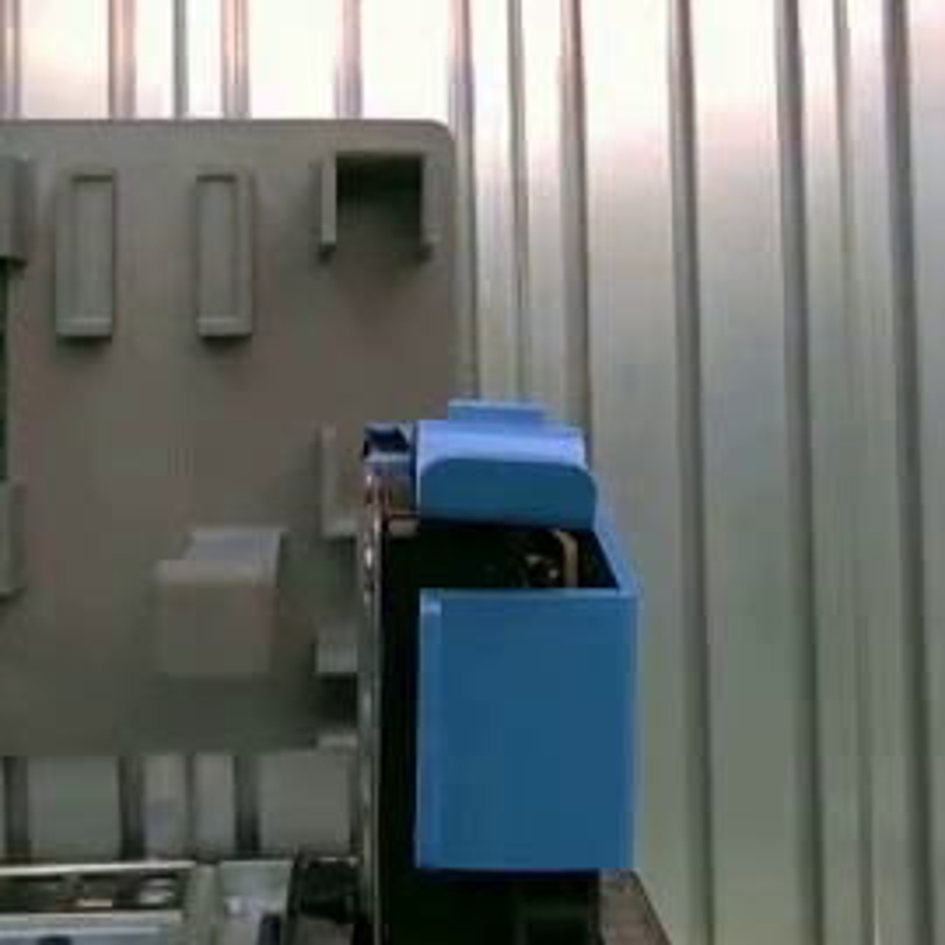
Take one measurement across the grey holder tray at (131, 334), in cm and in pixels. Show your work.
Actual span: about 21.5 cm
Opposite edges: (154, 124), (154, 750)
Span in the image = 750 - 124 = 626 px
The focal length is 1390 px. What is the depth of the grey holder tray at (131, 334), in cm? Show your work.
Distance from the camera = focal length * actual span / span in the image = 1390 * 21.5 / 626 = 47.7 cm
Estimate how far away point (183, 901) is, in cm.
43.5
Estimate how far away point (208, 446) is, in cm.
47.5
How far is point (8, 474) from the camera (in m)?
0.470
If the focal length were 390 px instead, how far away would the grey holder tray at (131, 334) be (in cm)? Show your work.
Distance from the camera = focal length * actual span / span in the image = 390 * 21.5 / 626 = 13.4 cm
